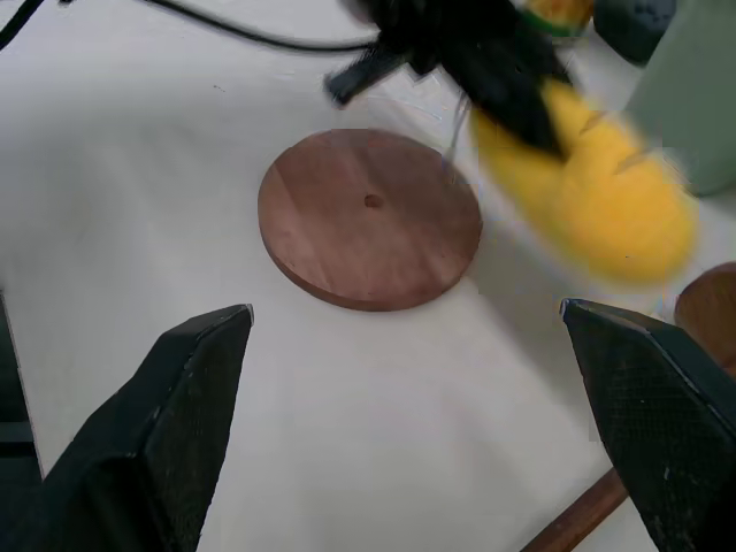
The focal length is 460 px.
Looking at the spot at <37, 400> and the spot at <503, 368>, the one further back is the spot at <503, 368>.
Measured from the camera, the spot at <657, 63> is 343 mm away.
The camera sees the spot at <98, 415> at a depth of 61 mm.
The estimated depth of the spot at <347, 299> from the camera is 255 mm.
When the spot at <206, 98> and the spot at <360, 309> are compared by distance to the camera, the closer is the spot at <360, 309>.
